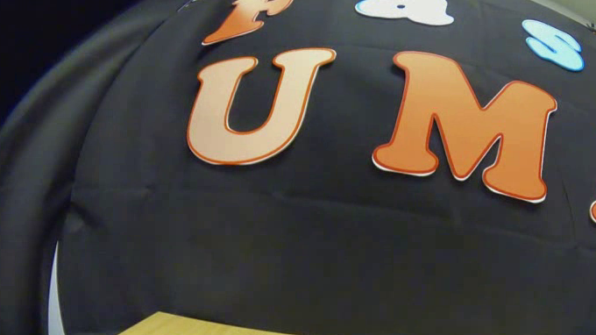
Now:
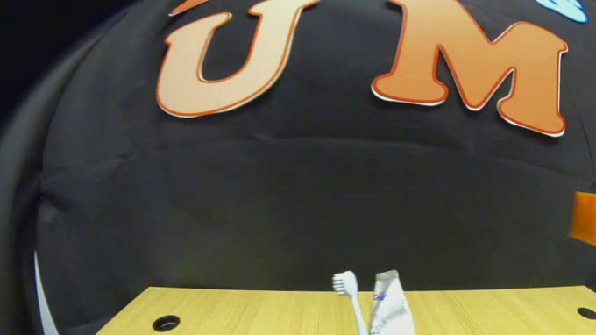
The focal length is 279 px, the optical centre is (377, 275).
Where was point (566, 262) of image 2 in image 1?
[546, 321]
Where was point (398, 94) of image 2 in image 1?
[394, 164]
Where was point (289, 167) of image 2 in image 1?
[297, 225]
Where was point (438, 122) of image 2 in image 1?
[428, 191]
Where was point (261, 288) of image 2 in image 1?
[261, 328]
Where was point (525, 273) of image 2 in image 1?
[506, 330]
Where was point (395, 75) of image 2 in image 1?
[393, 145]
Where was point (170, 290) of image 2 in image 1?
[179, 318]
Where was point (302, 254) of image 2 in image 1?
[301, 302]
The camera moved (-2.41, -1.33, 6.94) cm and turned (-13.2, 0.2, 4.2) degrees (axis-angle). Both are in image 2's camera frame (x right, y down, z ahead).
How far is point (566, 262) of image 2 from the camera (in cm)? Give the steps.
Same point in image 1: (546, 321)
Lens distortion: too large to triangulate
Depth ~ 67.1 cm
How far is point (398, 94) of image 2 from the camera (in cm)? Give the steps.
Same point in image 1: (394, 164)
Lens distortion: too large to triangulate
Depth ~ 40.9 cm
